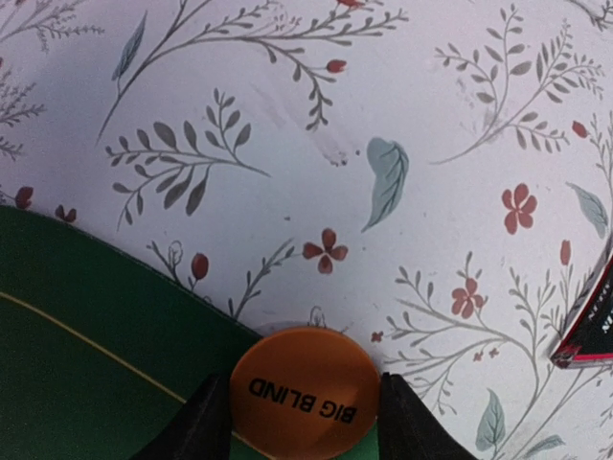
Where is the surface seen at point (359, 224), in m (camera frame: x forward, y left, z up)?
(0.095, -0.016, 0.000)

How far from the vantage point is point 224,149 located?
0.10m

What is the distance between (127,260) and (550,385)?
0.17 meters

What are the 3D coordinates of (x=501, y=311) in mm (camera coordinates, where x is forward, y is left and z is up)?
(96, -68, -30)

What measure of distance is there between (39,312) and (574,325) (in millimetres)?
211

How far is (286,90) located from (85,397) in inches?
5.34

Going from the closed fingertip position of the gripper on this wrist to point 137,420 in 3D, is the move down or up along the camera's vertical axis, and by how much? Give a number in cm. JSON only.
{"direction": "down", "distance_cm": 2.1}

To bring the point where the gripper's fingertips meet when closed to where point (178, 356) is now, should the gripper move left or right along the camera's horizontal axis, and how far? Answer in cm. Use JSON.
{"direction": "left", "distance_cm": 4.1}

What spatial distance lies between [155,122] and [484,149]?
0.11m

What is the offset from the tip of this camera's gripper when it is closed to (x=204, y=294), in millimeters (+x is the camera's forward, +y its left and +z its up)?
(2, 31, 31)

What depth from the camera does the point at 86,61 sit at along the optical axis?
0.09 m

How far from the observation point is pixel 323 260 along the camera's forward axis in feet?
0.31

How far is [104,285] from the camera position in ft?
0.31

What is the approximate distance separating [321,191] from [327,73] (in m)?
0.04

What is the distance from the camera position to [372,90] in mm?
94

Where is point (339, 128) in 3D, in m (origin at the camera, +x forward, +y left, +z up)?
(0.094, -0.011, 0.029)

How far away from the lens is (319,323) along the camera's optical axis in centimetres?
9.6

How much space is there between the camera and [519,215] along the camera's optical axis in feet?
0.31

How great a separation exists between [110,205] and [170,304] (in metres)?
0.04

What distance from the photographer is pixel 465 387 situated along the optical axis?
9.7 centimetres

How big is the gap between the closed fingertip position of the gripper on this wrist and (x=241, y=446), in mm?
34

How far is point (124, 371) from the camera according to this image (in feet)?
0.32
